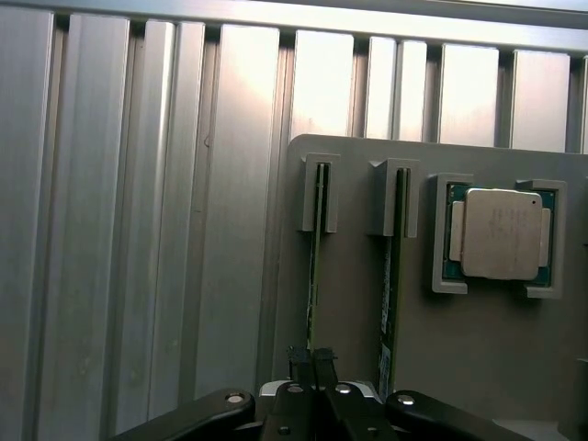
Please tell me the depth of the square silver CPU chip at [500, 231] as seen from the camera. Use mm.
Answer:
Close to 172 millimeters.
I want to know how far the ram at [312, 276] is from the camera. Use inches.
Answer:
Roughly 6.8 inches.
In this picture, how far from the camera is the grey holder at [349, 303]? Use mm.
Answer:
Roughly 183 millimeters from the viewpoint.
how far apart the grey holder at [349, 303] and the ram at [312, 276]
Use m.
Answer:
Close to 0.027 meters.
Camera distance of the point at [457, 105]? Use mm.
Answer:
Looks like 194 millimeters.
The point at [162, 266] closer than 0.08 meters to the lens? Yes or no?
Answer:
no
